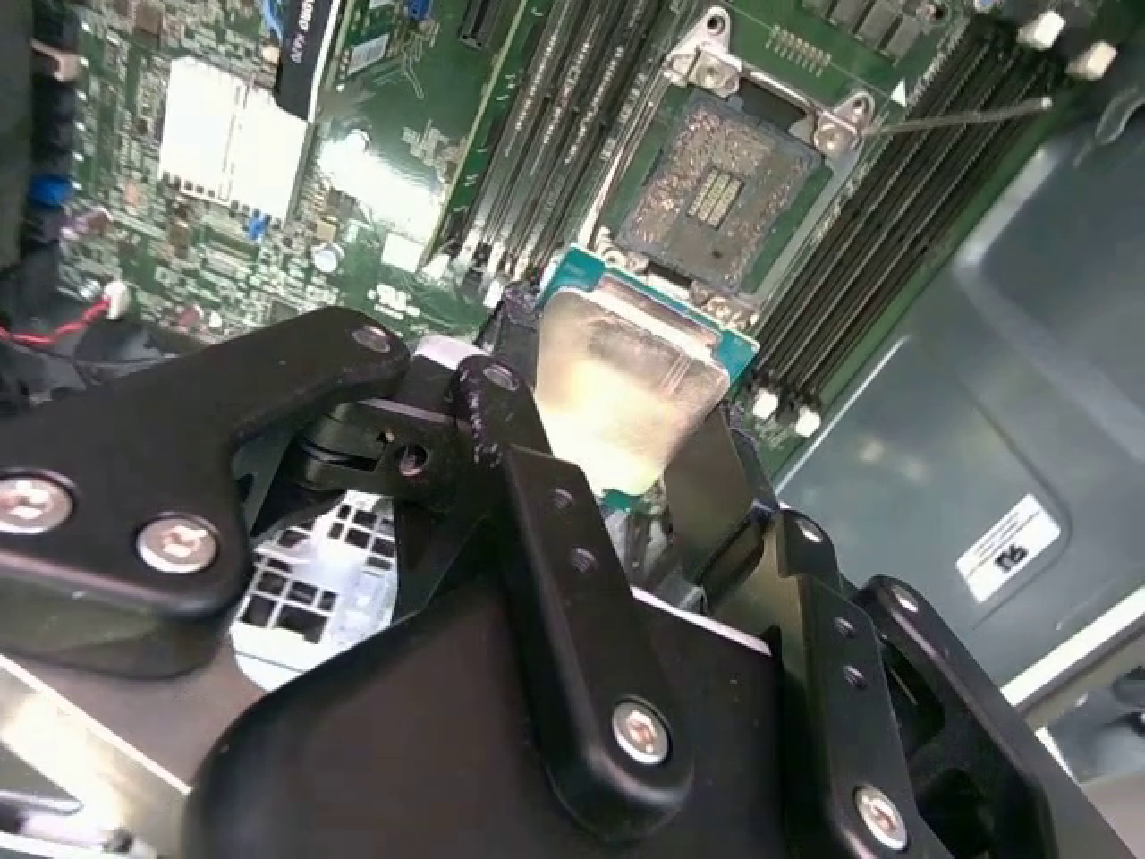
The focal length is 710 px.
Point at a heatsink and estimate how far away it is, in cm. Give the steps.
Location: (233, 147)
Opposite edges: (164, 120), (301, 157)
Size in the image = √((301 - 164)² + (157 - 120)²) = 142 px
Physical size ≈ 4.5 cm
Depth = focal length × physical size / size in the image = 710 × 4.5 / 142 = 22.5 cm
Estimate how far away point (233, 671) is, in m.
0.06
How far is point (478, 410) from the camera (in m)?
0.10
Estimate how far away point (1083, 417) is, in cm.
19.0
